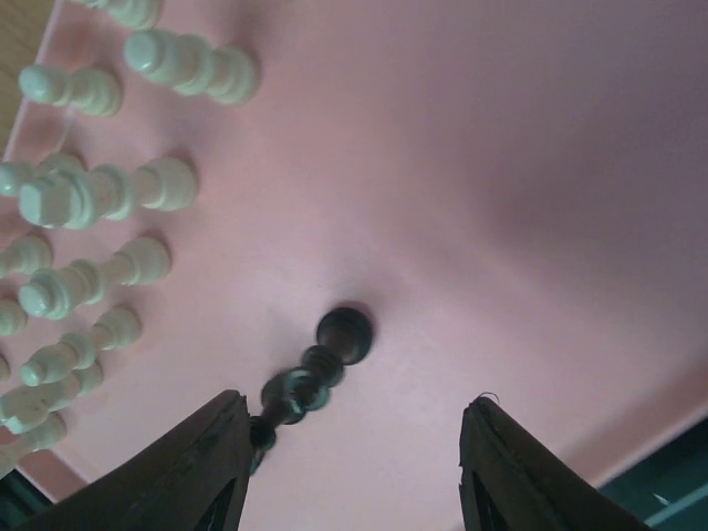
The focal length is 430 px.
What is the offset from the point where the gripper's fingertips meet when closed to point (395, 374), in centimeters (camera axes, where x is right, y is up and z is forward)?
(1.3, -0.3, 5.2)

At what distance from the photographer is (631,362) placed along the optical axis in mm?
124

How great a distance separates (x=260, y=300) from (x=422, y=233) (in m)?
0.063

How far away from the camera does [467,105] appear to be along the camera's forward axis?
119 millimetres

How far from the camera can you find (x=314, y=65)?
0.128 m

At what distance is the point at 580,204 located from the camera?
118mm

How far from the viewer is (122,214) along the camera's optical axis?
0.125m

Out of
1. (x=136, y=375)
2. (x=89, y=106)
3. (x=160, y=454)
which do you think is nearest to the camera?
(x=160, y=454)

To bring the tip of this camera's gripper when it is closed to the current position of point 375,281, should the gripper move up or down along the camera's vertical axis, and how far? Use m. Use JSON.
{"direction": "up", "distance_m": 0.028}

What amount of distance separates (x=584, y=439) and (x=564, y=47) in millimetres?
113

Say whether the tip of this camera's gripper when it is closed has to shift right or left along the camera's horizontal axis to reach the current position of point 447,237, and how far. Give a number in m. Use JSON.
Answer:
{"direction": "right", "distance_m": 0.027}

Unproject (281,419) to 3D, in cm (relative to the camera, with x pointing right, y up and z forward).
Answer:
(-2.5, -5.3, 14.7)

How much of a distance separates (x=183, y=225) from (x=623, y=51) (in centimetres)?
14.3

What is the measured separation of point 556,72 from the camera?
0.365 ft

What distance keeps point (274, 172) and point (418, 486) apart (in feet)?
0.400

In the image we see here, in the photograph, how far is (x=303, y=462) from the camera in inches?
6.65

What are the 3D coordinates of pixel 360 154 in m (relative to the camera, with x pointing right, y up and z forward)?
(0.002, 0.033, 0.131)

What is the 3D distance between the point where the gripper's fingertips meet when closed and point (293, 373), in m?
0.027

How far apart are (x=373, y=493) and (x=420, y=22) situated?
16.0 centimetres

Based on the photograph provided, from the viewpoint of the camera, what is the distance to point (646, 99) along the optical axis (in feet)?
0.352

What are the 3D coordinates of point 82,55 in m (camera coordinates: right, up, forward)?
(-0.094, 0.072, 0.148)

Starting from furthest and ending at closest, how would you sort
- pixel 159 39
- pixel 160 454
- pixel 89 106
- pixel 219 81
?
pixel 89 106 > pixel 219 81 > pixel 159 39 > pixel 160 454

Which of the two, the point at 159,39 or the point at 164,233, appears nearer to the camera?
the point at 159,39

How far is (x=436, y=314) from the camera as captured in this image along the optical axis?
138mm

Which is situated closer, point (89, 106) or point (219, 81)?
point (219, 81)

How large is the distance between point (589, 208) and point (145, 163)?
5.33 inches
